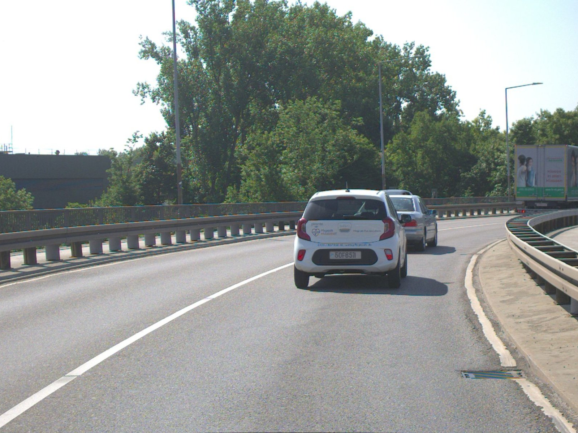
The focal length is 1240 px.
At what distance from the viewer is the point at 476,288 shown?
18.3 meters

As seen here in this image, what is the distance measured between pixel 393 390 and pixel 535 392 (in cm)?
105

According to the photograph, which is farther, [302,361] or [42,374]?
[302,361]

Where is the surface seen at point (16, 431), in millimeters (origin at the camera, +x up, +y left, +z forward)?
(-1378, 1761, 7991)

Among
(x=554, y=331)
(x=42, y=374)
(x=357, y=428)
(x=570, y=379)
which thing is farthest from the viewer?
(x=554, y=331)

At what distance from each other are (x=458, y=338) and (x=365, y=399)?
4055mm

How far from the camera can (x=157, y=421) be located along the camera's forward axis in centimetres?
816

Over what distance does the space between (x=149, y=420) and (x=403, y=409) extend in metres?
1.77

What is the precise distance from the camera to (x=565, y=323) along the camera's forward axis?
1289 centimetres

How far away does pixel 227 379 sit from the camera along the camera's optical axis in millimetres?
10062

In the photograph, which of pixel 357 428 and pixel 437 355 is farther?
pixel 437 355

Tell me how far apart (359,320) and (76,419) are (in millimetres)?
6448

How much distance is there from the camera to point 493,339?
12486mm

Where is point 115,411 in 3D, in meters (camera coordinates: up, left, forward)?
(-1.34, 1.20, 8.53)

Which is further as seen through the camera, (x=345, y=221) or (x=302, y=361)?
(x=345, y=221)

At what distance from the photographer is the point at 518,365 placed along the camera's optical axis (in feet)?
35.1

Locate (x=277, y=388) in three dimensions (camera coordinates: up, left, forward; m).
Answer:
(-1.31, 0.08, 9.46)

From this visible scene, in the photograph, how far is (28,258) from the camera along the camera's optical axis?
25.7 m

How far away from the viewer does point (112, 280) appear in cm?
2019

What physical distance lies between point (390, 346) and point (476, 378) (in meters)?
1.88

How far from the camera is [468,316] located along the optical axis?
48.2ft

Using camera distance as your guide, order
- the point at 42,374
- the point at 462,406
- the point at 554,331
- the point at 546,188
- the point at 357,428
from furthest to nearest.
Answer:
1. the point at 546,188
2. the point at 554,331
3. the point at 42,374
4. the point at 462,406
5. the point at 357,428

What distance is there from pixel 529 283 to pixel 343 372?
8087mm
